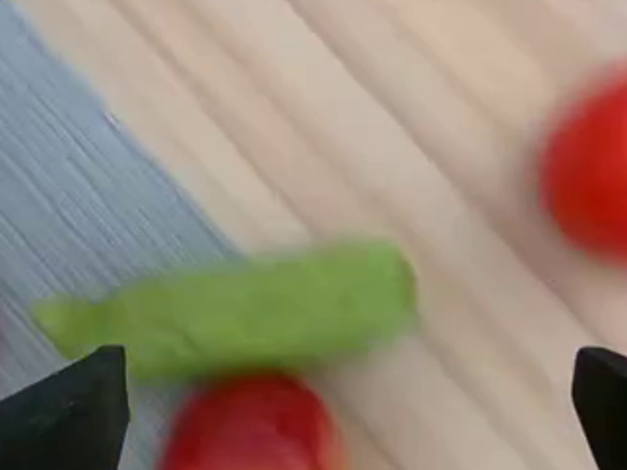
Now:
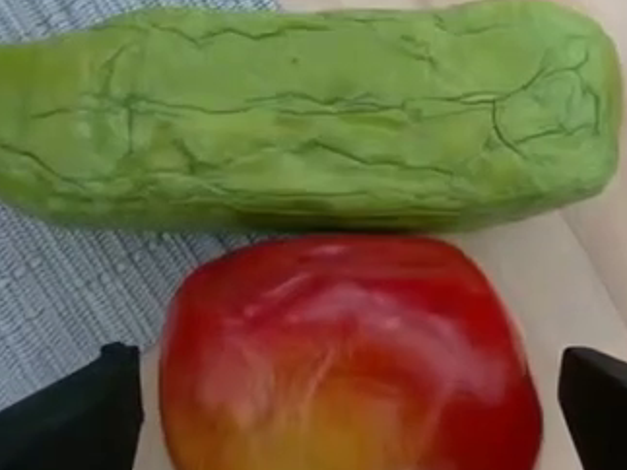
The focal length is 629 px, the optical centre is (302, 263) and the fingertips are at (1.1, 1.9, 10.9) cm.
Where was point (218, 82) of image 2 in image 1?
[205, 305]
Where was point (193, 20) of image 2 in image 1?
[193, 276]
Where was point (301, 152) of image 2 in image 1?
[249, 330]
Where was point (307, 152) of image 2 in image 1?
[252, 330]
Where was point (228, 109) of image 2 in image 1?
[211, 317]
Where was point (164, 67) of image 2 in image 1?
[178, 301]
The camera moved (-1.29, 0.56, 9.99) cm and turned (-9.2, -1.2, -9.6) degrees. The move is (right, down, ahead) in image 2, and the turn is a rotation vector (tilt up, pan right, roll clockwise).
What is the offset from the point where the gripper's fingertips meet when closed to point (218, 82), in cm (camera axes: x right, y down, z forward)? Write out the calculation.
Match in image 1: (205, 305)
Lens distortion: small
Without the rotation = (205, 305) rotated by (9.2, 1.2, 9.6) degrees = (221, 189)
Parallax in y = 189 − 82 = 107 px
Pixels from centre = 189 − 263 = -74 px
Depth = (focal length × move down − pixels from centre × move ahead) / parallax = (629 × 0.56 − (-74) × 9.99) / 107 = (352.24 − (-739.26)) / 107 = 1091.5 / 107 = 10.2 cm
Right of the camera = (x − centre x) × depth / focal length = (218 − 302) × 10.2 / 629 = -1.4 cm
Down from the camera = (y − centre y) × depth / focal length = (82 − 263) × 10.2 / 629 = -2.9 cm
Offset = (right, down, depth) − fingertips = (-1.4, -2.9, 10.2) − (1.1, 1.9, 10.9) = (-2.5, -4.8, -0.7) cm
Between the fingers? no
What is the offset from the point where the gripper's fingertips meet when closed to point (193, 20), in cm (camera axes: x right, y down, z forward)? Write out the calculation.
Match in image 1: (193, 276)
Lens distortion: small
Without the rotation = (193, 276) rotated by (9.2, 1.2, 9.6) degrees = (213, 157)
Parallax in y = 157 − 20 = 137 px
Pixels from centre = 157 − 263 = -106 px
Depth = (focal length × move down − pixels from centre × move ahead) / parallax = (629 × 0.56 − (-106) × 9.99) / 137 = (352.24 − (-1058.94)) / 137 = 1411.18 / 137 = 10.3 cm
Right of the camera = (x − centre x) × depth / focal length = (193 − 302) × 10.3 / 629 = -1.8 cm
Down from the camera = (y − centre y) × depth / focal length = (20 − 263) × 10.3 / 629 = -4.0 cm
Offset = (right, down, depth) − fingertips = (-1.8, -4.0, 10.3) − (1.1, 1.9, 10.9) = (-2.9, -5.9, -0.6) cm
Between the fingers? no
